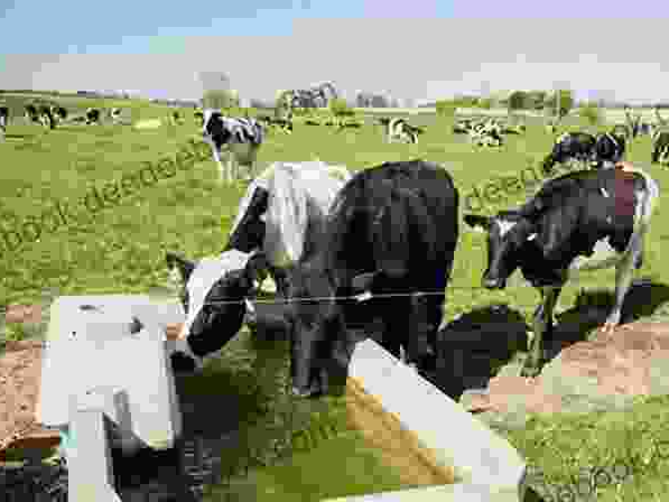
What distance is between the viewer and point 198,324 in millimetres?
4326

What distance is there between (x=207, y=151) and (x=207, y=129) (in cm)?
1152

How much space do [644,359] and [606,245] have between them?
1311 mm

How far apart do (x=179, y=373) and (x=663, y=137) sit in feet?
97.0

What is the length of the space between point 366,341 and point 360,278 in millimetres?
497

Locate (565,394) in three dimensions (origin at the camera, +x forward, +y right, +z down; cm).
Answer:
(587, 214, 133)

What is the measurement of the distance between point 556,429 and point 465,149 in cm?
2970

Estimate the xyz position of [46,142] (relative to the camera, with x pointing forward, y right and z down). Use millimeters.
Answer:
(29752, -13317, -5003)

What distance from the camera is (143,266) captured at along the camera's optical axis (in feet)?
31.9

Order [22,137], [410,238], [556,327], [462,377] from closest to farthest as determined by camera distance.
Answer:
1. [410,238]
2. [462,377]
3. [556,327]
4. [22,137]

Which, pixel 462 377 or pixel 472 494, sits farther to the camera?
pixel 462 377

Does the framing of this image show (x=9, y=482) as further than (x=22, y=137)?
No

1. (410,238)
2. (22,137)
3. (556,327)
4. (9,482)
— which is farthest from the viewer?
(22,137)

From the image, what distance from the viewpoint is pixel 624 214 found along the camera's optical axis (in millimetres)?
6865

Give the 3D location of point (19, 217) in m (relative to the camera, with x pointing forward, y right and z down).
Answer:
(13.27, -6.49, -0.68)

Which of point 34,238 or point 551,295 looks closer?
point 551,295

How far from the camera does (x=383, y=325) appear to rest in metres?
5.20

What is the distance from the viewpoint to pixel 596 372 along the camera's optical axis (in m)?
6.41

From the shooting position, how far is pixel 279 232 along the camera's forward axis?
5087 mm

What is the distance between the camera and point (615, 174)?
23.6 ft

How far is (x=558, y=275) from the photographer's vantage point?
632 centimetres

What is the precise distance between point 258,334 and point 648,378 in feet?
12.9

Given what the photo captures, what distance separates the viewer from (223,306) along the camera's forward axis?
14.4 feet
